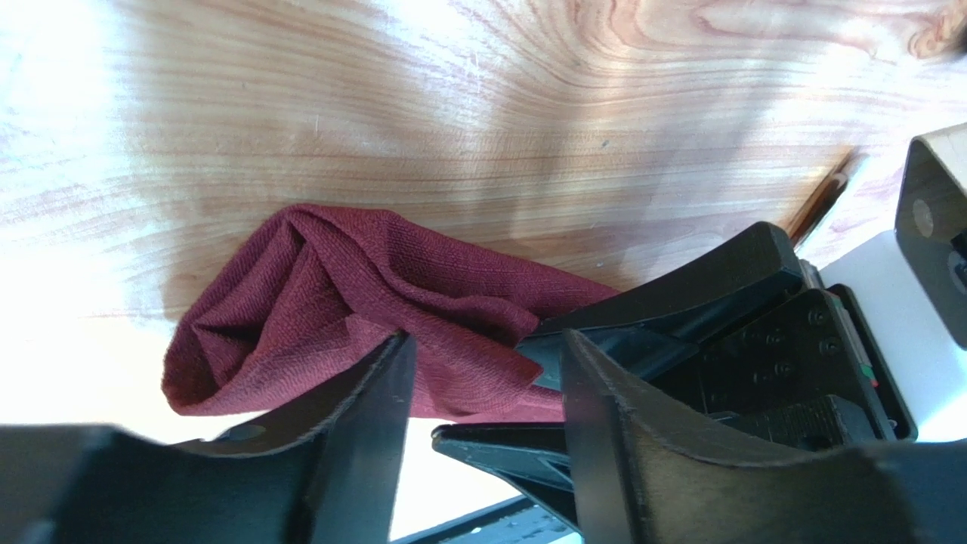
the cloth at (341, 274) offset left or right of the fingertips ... 4 cm to the left
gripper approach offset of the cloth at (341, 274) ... 1 cm
